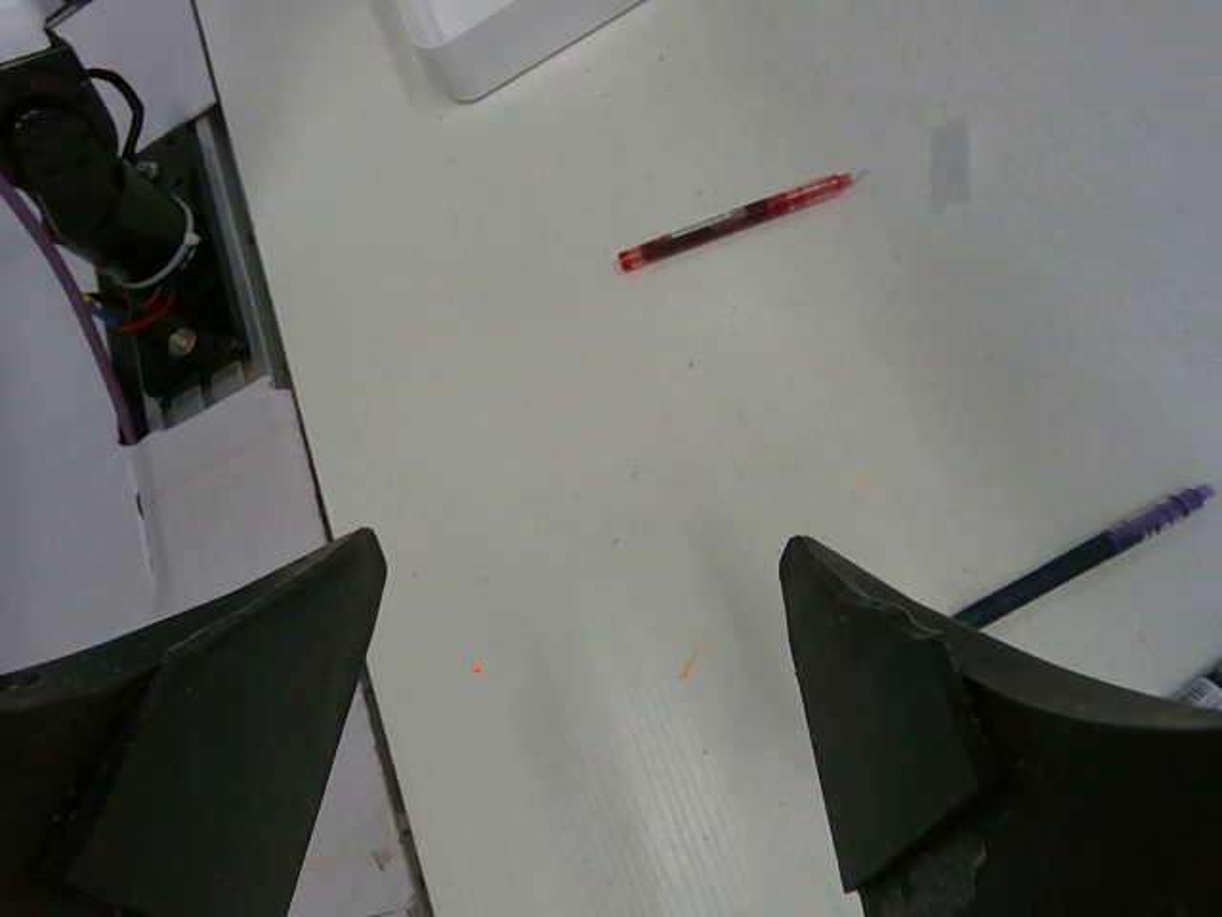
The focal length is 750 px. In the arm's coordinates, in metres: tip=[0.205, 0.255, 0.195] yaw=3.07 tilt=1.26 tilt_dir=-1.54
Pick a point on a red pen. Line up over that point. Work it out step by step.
Red pen: pixel (825, 190)
Where the gripper would land: (716, 653)
Offset right in the image ≈ 0.062 m
Offset up in the image ≈ 0.211 m
Image right, in the arm's axes = (cos(yaw), sin(yaw)) = (cos(3.07), sin(3.07)) = (-0.997, 0.072)
Image up, in the arm's axes = (-sin(yaw), cos(yaw)) = (-0.072, -0.997)
Move = offset right · image right + offset up · image up = 0.062 · (-0.997, 0.072) + 0.211 · (-0.072, -0.997) = (-0.077, -0.206) m
New position = tip + move = (0.205, 0.255) + (-0.077, -0.206) = (0.128, 0.049) m
Distance to move = √((-0.077)² + (-0.206)²) = 0.220 m
Lined up before the move (within 0.02 m)? 0.220 ≥ 0.02, so no
